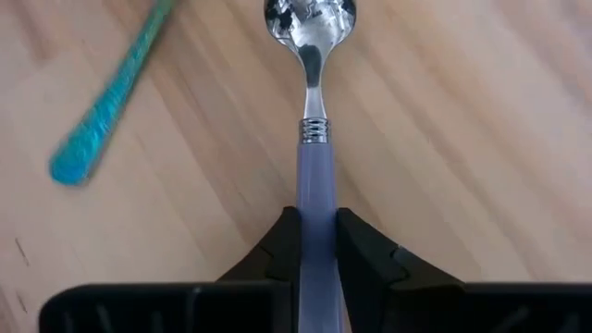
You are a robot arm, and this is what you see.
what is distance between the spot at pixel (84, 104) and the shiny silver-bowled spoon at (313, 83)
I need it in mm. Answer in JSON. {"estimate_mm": 114}
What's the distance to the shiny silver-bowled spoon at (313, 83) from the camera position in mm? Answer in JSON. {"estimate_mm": 108}
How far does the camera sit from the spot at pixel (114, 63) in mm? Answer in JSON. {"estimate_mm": 145}
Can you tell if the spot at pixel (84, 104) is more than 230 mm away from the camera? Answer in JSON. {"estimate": false}
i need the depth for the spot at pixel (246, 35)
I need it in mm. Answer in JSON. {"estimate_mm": 141}
